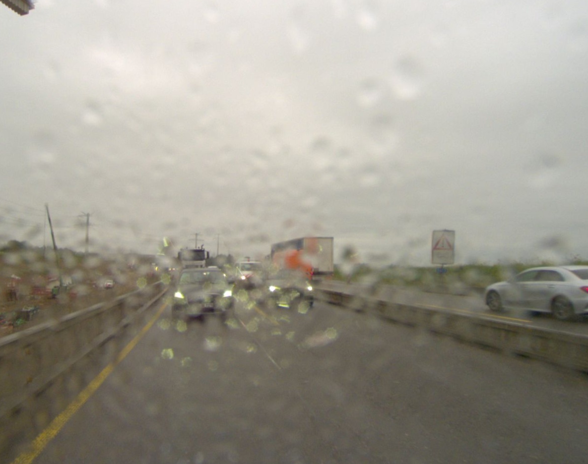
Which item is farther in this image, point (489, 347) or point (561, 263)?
point (561, 263)

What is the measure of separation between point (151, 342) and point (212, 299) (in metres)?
2.68

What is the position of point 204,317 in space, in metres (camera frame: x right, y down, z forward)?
(-2.60, 2.41, 12.39)

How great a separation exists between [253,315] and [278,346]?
18.0 ft

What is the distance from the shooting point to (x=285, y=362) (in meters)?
7.86

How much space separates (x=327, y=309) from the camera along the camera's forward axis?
17282 millimetres

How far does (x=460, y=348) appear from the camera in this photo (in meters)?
9.51

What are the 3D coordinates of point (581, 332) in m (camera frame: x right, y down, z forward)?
(6.49, 2.42, 12.11)

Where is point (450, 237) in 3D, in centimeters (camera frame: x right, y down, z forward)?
(865, 43, 2916)

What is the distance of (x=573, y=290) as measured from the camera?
1300 centimetres

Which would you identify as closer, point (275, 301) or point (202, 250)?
point (275, 301)

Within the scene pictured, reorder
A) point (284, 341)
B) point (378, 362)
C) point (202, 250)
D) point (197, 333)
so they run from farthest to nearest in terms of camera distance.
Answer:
point (202, 250) > point (197, 333) > point (284, 341) > point (378, 362)

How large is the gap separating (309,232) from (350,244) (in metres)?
3.38

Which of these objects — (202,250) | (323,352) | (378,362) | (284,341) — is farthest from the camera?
(202,250)

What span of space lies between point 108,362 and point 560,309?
37.6 ft

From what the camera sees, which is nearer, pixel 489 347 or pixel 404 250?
pixel 489 347

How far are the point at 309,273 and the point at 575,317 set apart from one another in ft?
56.7

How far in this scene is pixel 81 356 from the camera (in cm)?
688

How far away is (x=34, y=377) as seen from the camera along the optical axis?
4.81m

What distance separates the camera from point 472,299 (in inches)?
876

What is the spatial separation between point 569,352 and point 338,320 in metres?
6.97

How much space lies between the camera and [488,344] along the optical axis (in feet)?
29.4

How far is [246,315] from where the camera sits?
1478 cm
